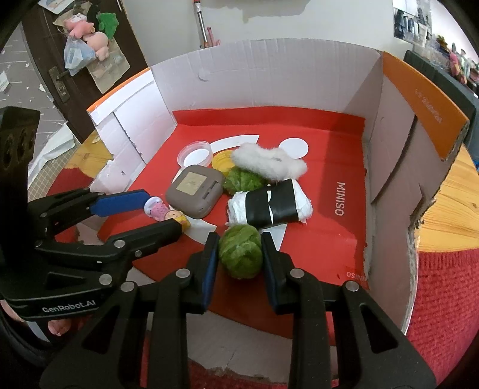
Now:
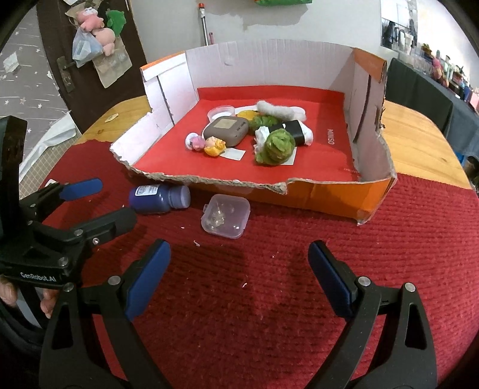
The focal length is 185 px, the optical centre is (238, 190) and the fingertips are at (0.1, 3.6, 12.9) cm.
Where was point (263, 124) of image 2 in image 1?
[240, 187]
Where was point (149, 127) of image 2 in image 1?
[113, 177]
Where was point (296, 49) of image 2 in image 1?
[296, 53]
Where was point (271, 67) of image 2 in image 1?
[260, 80]
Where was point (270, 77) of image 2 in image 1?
[260, 95]
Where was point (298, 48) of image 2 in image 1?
[298, 50]
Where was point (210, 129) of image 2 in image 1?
[172, 192]
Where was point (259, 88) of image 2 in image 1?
[247, 110]
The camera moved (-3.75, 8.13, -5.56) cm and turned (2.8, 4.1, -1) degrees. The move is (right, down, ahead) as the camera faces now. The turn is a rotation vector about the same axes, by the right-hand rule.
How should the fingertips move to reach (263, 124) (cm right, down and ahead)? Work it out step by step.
Match in image 1: (240, 187)
Lens distortion: small
Corrected for the turn = (240, 187) rotated by (-2.8, -4.1, 1) degrees = (227, 196)
Parallax in y = 196 - 124 = 72 px
Pixels from centre = 196 - 190 = 6 px
Depth = (focal length * move down - pixels from centre * move ahead) / parallax = (185 * 8.13 - 6 * (-5.56)) / 72 = (1504.05 - (-33.36)) / 72 = 1537.41 / 72 = 21.4 cm
Right of the camera ~ 3.0 cm
Down from the camera ~ -8.1 cm
From the fingertips = (right, down, depth) - fingertips = (3.0, -8.1, 21.4) - (0.1, 3.6, 12.9) = (2.9, -11.7, 8.5) cm
If I closed now, would that point be between the fingertips? no
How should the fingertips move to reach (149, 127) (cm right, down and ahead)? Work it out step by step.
Match in image 1: (113, 177)
Lens distortion: too large to triangulate
Depth by eye ~ 23.1 cm
Right of the camera ~ -12.6 cm
Down from the camera ~ -9.1 cm
From the fingertips = (right, down, depth) - fingertips = (-12.6, -9.1, 23.1) - (0.1, 3.6, 12.9) = (-12.7, -12.7, 10.2) cm
If I closed now, would that point be between the fingertips? no
